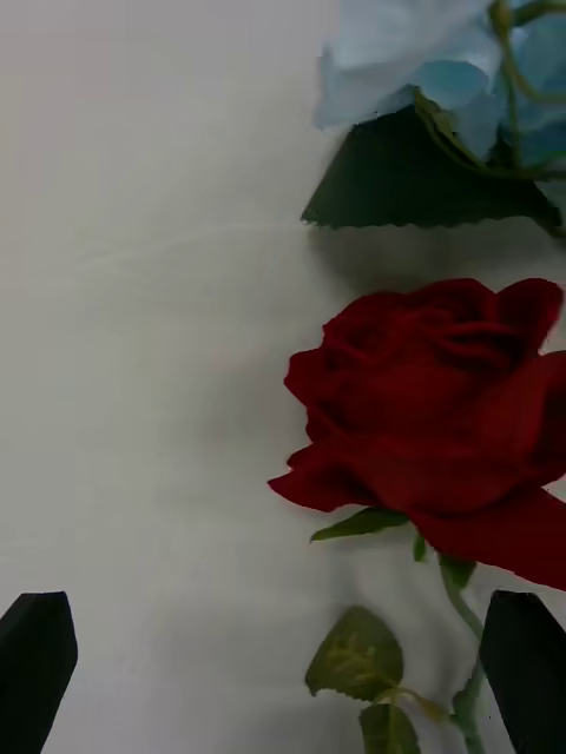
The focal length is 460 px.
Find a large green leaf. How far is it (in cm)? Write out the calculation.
Location: (360, 653)
Endpoints: (324, 641), (391, 688)
Size in pixels = √((391 - 324)² + (688 - 641)²) = 82 px
Physical size ≈ 2.9 cm
Depth = focal length · physical size / size in pixels = 460 · 2.9 / 82 = 16.3 cm
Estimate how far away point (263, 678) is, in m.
0.170
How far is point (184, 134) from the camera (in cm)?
17.4
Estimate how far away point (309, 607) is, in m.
0.170
